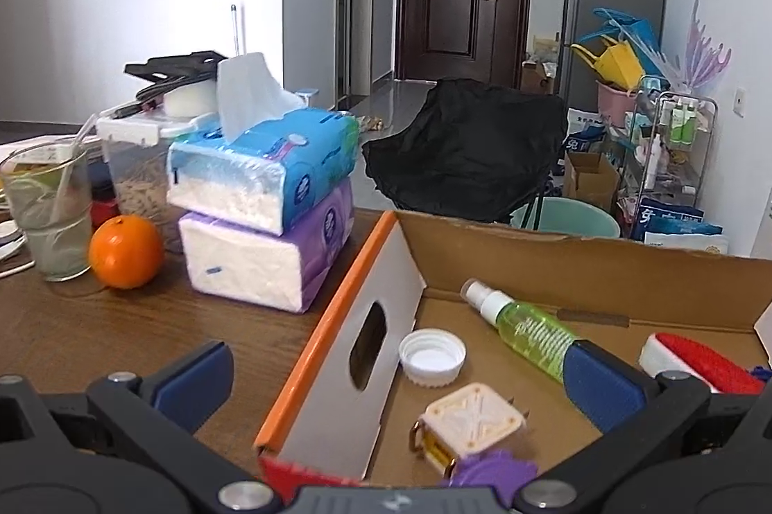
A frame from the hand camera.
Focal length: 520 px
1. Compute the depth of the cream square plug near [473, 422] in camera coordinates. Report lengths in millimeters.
245 millimeters
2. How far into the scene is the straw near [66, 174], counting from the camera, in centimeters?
36.3 centimeters
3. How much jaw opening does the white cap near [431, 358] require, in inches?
1.6 inches
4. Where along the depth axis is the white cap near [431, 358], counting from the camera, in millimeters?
318 millimeters
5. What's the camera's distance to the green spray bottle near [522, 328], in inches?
12.8 inches
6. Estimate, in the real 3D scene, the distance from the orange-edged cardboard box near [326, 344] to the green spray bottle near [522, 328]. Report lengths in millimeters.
142 millimeters
